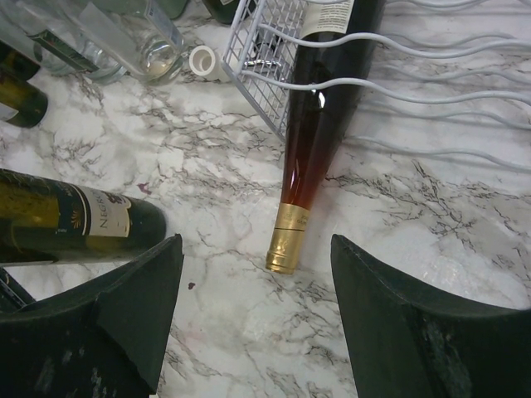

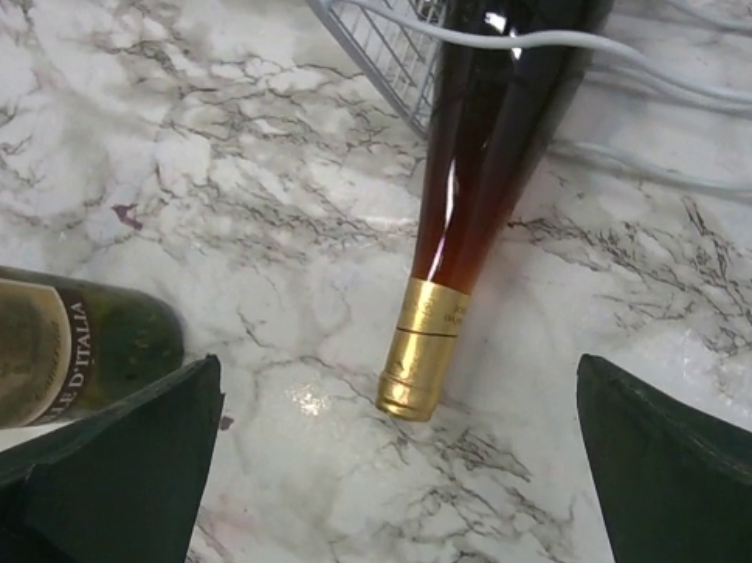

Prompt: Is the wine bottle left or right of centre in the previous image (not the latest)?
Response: left

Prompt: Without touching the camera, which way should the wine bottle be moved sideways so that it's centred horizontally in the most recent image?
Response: left

